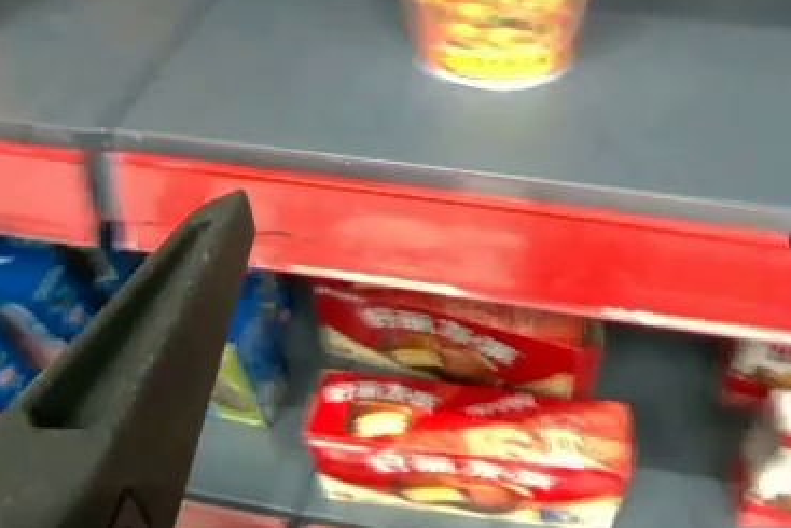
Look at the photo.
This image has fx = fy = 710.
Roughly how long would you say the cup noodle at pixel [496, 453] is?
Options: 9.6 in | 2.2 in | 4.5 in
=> 9.6 in
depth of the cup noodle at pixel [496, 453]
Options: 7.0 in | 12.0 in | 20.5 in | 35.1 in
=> 20.5 in
